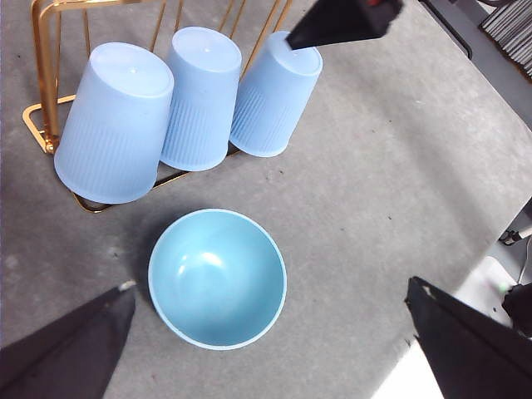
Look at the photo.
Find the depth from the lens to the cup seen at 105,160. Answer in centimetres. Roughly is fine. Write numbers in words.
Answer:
Twenty-nine centimetres
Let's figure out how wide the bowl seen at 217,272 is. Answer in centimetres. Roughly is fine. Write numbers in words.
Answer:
Twelve centimetres
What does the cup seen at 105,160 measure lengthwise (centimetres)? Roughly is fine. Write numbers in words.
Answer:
Thirteen centimetres
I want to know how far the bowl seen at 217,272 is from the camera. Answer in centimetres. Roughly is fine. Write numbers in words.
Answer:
Thirty-seven centimetres
